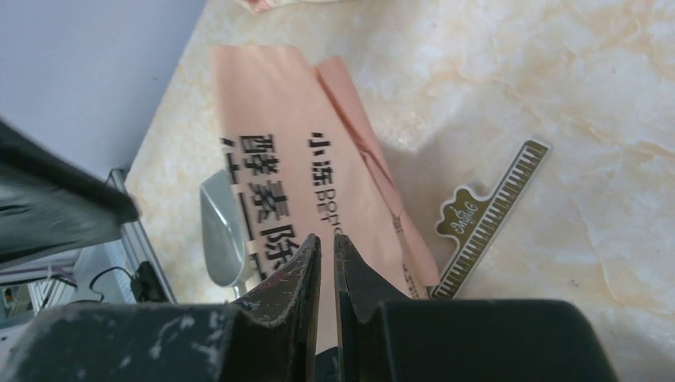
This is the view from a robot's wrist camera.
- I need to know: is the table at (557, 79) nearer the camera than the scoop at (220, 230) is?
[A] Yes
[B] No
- [A] Yes
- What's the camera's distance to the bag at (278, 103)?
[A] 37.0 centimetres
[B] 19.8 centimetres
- [B] 19.8 centimetres
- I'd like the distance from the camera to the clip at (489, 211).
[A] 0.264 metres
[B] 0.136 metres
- [A] 0.264 metres
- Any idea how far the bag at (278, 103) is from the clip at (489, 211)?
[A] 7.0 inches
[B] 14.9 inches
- [A] 7.0 inches
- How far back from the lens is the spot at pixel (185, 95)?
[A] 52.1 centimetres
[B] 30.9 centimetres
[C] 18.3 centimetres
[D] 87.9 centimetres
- [A] 52.1 centimetres
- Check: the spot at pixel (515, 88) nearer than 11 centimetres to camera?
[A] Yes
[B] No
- [B] No
